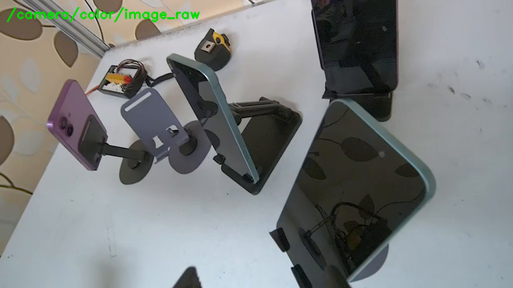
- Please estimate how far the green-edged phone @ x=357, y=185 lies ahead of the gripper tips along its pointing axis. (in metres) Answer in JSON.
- {"estimate_m": 0.059}
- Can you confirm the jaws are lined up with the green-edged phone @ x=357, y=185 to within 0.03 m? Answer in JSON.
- {"estimate": false}
